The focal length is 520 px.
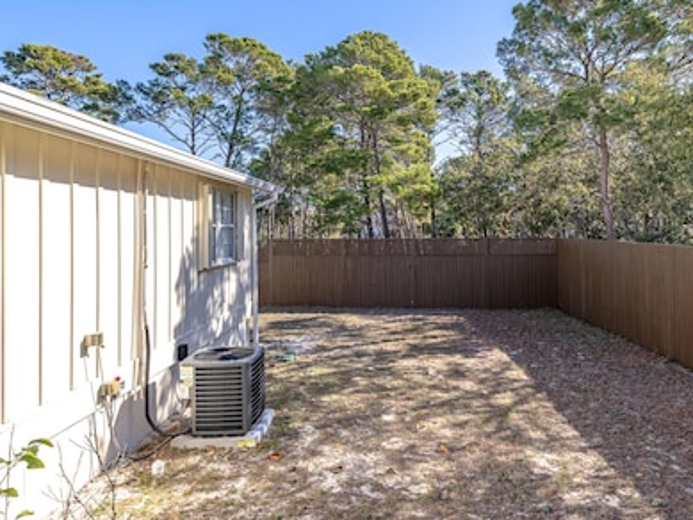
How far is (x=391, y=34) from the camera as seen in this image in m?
14.2

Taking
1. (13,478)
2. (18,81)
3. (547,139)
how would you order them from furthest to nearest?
1. (18,81)
2. (547,139)
3. (13,478)

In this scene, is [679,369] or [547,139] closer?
[679,369]

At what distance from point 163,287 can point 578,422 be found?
3901 millimetres

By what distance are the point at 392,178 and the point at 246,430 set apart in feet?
29.6

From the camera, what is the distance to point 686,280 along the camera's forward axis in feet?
19.9

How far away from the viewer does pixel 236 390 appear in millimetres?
4489

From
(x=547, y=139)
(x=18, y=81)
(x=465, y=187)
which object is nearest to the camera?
(x=547, y=139)

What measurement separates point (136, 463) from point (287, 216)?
49.7ft

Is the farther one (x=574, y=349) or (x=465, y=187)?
(x=465, y=187)

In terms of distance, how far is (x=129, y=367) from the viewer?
4413mm

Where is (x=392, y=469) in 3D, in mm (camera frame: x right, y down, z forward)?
(356, 1519, 3859)

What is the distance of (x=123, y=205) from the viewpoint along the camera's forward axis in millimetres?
4317

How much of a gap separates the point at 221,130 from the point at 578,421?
17206 millimetres

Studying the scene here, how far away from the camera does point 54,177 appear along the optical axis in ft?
11.6

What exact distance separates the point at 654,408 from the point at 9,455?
200 inches

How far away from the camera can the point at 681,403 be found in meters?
4.90

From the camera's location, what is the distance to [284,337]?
9.03 m

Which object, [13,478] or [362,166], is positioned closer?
[13,478]

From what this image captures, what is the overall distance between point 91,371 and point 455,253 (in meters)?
9.11

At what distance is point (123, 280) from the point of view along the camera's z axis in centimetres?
430

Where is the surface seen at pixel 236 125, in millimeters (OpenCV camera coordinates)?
(-3798, -4782, 18916)

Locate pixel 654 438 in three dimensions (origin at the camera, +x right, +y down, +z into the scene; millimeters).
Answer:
(2541, 1474, 4076)
